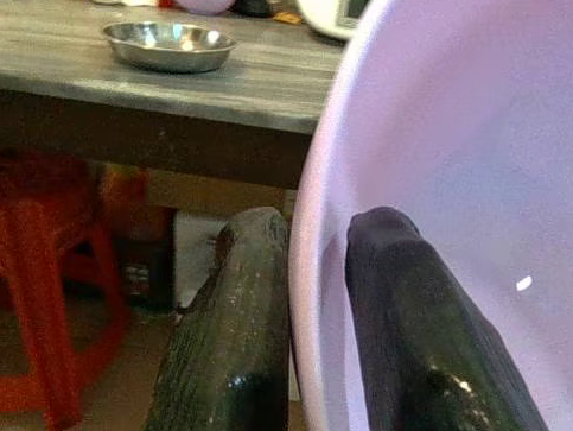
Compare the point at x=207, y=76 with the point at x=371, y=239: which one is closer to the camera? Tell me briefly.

Closer: the point at x=371, y=239

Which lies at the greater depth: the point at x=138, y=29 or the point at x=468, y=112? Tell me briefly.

The point at x=138, y=29 lies farther out.

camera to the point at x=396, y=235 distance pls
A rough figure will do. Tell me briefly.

About 0.08 m from the camera.

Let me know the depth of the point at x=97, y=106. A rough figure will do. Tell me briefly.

Depth: 0.48 m.

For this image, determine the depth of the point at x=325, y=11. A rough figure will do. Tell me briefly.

0.78 m or so.

